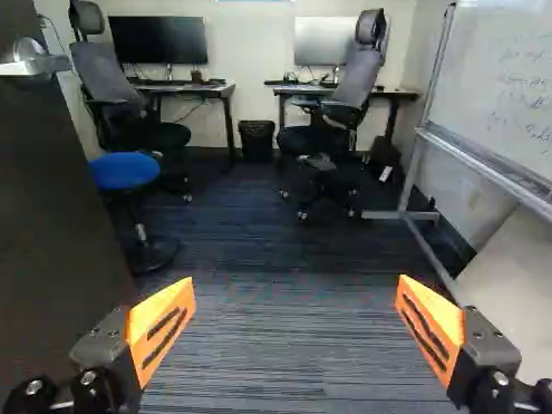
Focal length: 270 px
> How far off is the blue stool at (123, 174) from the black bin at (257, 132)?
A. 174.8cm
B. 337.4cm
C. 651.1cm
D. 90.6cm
A
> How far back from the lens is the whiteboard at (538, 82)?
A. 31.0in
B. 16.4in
A
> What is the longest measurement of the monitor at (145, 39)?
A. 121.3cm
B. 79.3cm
B
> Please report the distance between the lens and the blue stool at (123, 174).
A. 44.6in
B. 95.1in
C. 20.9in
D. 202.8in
A
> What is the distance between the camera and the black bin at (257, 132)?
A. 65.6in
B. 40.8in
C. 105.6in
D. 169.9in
C
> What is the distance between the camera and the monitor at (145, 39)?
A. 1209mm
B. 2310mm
B
